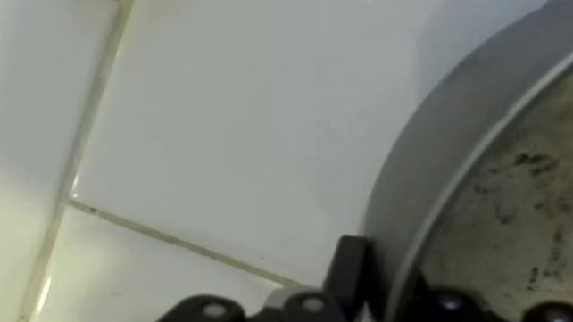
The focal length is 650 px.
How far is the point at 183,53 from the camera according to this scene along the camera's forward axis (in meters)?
0.178

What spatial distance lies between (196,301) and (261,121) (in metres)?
0.074

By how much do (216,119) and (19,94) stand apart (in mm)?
55

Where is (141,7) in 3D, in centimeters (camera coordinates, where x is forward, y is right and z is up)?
(17.3, -3.8, 4.0)

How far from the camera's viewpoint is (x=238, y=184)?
193mm

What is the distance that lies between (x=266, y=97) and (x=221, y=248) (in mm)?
50

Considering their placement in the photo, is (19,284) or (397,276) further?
(19,284)

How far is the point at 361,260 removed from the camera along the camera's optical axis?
0.148 m

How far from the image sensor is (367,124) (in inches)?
7.43

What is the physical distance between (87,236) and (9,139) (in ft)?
0.122

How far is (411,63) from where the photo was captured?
0.183 meters

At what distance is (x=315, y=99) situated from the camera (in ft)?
0.607

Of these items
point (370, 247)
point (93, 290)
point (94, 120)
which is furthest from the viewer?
point (93, 290)

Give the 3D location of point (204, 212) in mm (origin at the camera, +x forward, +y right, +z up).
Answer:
(196, -25, -16)

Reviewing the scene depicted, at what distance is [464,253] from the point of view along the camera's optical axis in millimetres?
198

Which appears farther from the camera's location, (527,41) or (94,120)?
(94,120)

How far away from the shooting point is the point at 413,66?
0.183m

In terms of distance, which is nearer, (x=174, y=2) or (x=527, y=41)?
(x=527, y=41)

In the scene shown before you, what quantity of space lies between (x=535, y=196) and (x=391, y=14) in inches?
2.69

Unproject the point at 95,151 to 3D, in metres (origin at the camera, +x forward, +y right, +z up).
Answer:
(0.187, -0.055, 0.003)

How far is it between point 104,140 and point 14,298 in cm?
6.4

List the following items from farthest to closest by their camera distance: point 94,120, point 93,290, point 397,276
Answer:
point 93,290 > point 94,120 > point 397,276

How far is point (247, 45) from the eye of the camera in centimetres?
17.9
